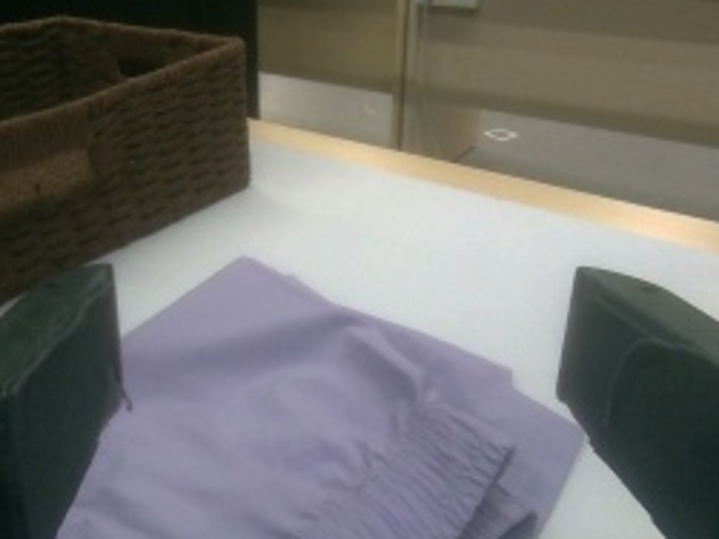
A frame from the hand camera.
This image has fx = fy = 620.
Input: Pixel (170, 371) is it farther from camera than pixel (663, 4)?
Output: No.
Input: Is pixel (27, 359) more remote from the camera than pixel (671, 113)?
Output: No.
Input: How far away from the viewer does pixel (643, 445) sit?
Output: 3.4 inches from the camera.
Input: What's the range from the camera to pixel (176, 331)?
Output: 12.6 inches.
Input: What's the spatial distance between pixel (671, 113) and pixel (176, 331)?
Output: Somewhere around 60.5 inches.
